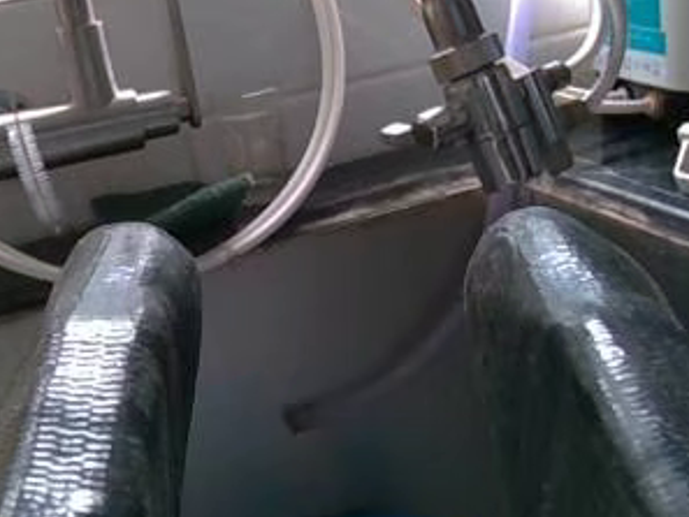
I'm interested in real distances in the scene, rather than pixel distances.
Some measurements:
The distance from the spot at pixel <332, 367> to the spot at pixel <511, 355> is 39.3 centimetres.
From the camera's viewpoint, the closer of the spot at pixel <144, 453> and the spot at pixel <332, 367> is the spot at pixel <144, 453>.
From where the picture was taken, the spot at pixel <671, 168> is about 41.4 centimetres away.
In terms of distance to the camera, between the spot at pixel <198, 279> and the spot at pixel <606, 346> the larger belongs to the spot at pixel <198, 279>.
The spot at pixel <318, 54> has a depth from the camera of 47.8 centimetres.
